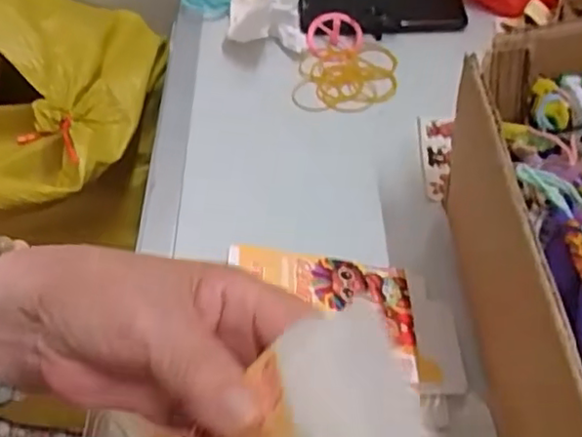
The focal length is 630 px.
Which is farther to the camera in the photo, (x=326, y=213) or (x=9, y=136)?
(x=326, y=213)

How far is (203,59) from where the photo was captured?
0.617 meters

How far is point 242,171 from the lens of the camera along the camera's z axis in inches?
26.57

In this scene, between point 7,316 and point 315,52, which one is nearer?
point 7,316

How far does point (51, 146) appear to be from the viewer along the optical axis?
614 millimetres

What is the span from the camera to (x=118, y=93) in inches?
23.13

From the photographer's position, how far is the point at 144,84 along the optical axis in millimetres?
586

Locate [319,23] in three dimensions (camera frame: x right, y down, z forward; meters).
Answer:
(0.027, -0.182, 0.582)

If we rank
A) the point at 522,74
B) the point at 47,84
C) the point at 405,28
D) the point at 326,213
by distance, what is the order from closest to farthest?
the point at 522,74 → the point at 47,84 → the point at 405,28 → the point at 326,213

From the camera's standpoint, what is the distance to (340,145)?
25.16 inches

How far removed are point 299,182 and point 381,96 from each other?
18.0 cm

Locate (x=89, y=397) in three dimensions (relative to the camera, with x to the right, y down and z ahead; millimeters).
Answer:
(-84, 74, 257)

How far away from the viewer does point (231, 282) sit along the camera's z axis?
24.6 centimetres

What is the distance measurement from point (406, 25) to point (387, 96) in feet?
0.331

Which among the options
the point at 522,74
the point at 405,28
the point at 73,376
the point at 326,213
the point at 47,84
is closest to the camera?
the point at 73,376

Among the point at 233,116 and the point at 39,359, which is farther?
the point at 233,116

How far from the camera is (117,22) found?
63.1 cm

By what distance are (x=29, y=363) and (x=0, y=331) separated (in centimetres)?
1.9

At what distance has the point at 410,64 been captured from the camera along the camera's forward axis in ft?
1.949

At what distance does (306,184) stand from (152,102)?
0.611 feet

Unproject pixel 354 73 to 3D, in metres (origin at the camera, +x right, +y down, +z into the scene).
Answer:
(0.057, -0.131, 0.565)

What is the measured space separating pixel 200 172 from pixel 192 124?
60 mm

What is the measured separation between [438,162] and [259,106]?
19.6cm
